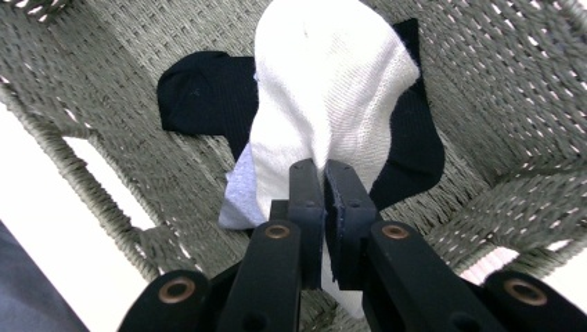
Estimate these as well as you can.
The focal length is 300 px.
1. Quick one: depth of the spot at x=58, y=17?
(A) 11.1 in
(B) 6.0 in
(A) 11.1 in
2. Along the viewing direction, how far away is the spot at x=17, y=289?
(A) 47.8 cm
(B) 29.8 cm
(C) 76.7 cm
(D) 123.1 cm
(B) 29.8 cm
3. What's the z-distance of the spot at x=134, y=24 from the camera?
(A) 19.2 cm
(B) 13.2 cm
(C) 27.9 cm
(C) 27.9 cm
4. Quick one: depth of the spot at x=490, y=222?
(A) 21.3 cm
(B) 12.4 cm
(A) 21.3 cm
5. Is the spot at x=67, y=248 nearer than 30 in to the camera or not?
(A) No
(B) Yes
(B) Yes
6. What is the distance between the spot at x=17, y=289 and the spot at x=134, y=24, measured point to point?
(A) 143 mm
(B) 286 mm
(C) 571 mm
(B) 286 mm
